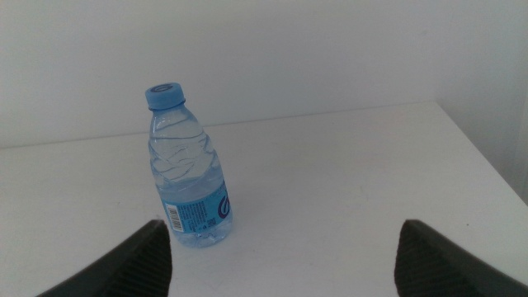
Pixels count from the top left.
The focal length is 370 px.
Q1. Determine the axial distance between the fingertips and the bottle. Tell me briefly.
A1. 0.214 meters or so.

Q2. Is the bottle leftwards compared to the claw? (Y/N)
A2. Y

